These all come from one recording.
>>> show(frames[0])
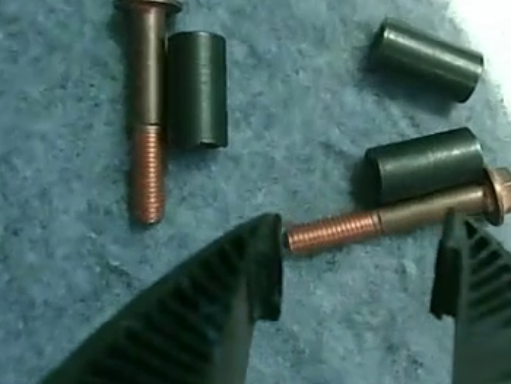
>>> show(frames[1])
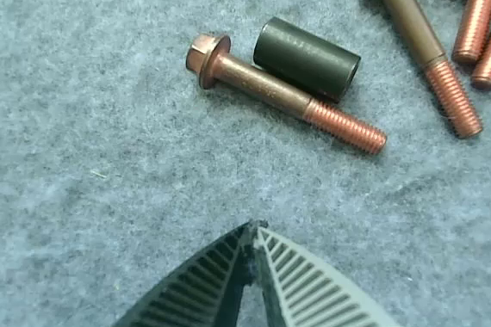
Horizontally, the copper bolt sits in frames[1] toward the right.
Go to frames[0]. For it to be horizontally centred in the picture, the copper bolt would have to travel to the left.
